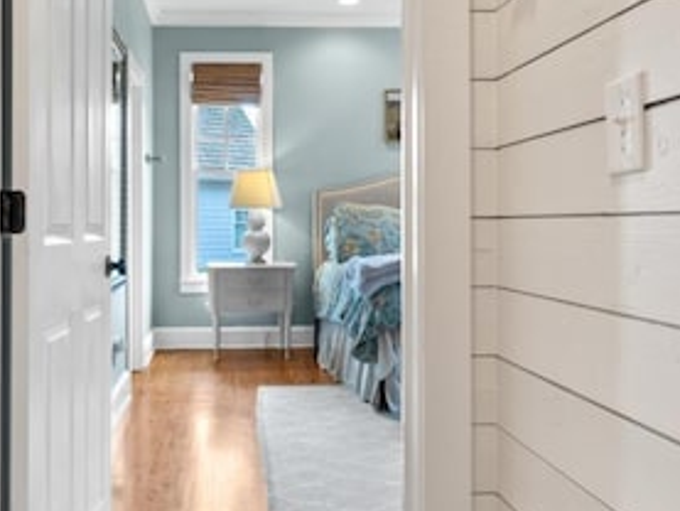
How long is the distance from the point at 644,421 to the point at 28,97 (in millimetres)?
1212

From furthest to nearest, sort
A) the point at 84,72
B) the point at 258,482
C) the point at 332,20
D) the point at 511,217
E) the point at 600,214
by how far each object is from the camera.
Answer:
the point at 332,20
the point at 258,482
the point at 84,72
the point at 511,217
the point at 600,214

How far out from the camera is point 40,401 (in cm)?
154

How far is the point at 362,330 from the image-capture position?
4.03 meters

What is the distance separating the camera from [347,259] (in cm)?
550

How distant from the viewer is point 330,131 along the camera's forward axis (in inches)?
238

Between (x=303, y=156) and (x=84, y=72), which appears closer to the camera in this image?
(x=84, y=72)

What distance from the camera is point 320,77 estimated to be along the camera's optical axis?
6.01 meters

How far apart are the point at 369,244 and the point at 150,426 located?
92.8 inches

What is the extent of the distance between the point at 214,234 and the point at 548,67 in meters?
4.95

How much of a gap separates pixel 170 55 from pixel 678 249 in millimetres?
5440

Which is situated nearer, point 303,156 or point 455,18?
point 455,18

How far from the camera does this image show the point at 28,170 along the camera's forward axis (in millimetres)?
1444

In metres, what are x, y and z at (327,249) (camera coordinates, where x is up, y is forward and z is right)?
(0.05, 5.83, -0.11)

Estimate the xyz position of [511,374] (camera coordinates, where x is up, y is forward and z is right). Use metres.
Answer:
(-0.21, 1.35, 0.29)

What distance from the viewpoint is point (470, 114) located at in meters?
1.39

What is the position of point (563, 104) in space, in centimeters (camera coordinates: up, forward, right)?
(22, 115, 33)

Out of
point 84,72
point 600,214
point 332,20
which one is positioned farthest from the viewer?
point 332,20

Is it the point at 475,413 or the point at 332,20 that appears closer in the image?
the point at 475,413

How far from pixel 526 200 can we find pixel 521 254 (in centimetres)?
9

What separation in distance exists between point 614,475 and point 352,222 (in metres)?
4.65

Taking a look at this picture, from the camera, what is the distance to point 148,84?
18.0 ft

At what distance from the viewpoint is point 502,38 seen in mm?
1382
